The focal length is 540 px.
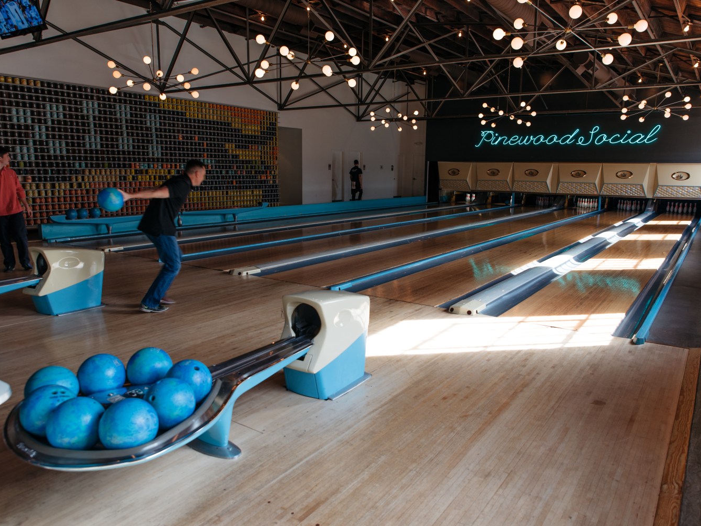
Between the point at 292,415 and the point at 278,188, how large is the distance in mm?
11425

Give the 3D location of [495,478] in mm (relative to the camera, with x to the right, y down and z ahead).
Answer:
(551, 817, 2026)

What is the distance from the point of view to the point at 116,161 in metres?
9.72

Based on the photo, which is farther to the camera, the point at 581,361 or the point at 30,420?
the point at 581,361

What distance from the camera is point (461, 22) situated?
28.1ft

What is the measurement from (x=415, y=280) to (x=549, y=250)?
295 centimetres

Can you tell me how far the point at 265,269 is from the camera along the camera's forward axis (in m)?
5.90

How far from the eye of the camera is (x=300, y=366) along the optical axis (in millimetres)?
2636

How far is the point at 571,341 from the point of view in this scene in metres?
3.68

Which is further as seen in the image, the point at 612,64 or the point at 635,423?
the point at 612,64

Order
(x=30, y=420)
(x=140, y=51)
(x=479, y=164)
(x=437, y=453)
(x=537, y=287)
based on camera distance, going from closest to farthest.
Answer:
(x=30, y=420) → (x=437, y=453) → (x=537, y=287) → (x=140, y=51) → (x=479, y=164)

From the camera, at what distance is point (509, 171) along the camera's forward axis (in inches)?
585

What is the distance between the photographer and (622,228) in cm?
1051

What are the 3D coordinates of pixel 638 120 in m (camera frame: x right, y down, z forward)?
(6.89, -3.40, 12.66)

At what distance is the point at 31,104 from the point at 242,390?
8.33 m

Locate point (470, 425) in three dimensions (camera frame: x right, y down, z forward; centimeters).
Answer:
(55, 74, 245)

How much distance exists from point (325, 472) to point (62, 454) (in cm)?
90

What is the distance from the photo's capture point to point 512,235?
365 inches

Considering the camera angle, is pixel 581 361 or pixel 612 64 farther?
pixel 612 64

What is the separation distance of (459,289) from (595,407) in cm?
267

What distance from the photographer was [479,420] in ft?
8.21

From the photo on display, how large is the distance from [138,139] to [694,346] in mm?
9418

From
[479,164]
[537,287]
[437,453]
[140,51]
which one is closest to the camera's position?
[437,453]
